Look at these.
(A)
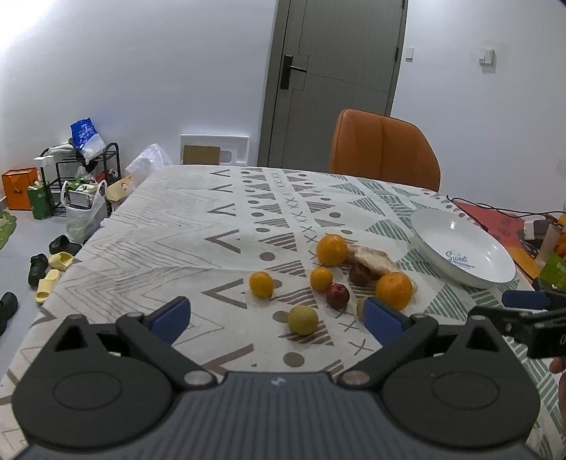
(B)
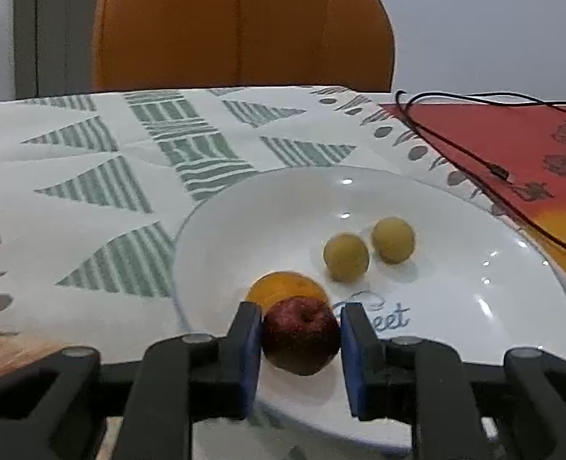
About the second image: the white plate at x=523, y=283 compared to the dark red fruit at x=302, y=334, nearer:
The dark red fruit.
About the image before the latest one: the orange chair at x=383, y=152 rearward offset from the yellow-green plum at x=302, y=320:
0.68 metres.
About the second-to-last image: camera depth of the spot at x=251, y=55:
1.44 metres.
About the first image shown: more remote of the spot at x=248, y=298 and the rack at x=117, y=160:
The rack at x=117, y=160.
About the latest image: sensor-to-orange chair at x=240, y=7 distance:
0.77 metres.
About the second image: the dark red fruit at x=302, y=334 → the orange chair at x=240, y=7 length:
0.74 metres.
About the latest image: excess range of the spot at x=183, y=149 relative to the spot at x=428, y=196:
0.06 metres.
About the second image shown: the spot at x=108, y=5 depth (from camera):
0.61 metres.
